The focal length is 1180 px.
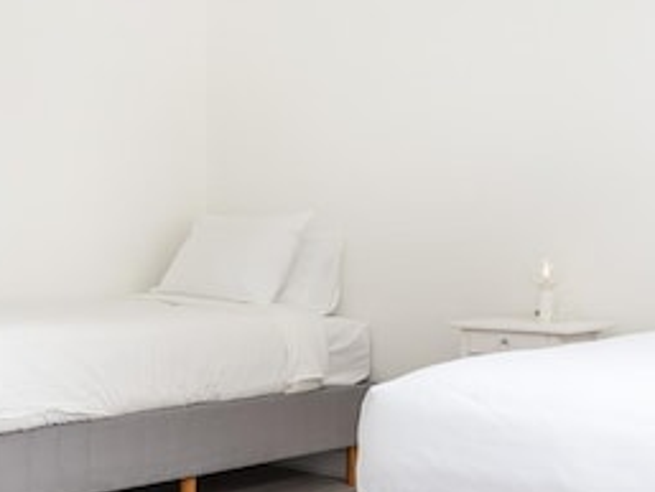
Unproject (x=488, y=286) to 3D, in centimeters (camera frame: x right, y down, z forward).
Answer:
(59, 15, 432)

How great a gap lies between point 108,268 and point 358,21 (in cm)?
146

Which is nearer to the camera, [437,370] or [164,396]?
[437,370]

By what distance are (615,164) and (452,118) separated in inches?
28.2

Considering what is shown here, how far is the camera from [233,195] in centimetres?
527

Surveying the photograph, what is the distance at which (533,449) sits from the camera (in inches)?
73.1

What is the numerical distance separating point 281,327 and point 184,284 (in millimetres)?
677

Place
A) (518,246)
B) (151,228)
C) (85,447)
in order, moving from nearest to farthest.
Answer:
(85,447)
(518,246)
(151,228)

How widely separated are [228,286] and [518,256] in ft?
3.76

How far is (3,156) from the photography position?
464cm

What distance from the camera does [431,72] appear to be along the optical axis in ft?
14.8

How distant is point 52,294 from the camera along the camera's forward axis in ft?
15.8

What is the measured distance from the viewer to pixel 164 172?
5.21 m

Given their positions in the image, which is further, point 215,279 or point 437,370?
point 215,279

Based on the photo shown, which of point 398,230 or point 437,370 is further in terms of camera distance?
point 398,230

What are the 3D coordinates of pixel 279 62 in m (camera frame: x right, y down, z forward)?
(-0.20, -0.77, 5.06)

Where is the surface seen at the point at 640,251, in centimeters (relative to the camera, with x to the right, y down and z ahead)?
(103, 2, 389)

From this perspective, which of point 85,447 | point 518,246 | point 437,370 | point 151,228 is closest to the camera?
point 437,370

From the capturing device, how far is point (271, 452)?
4.15m

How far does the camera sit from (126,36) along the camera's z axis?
16.6 ft

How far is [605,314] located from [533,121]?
29.1 inches

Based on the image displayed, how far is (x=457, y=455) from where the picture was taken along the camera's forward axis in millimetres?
1954

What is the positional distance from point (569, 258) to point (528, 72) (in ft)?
2.23
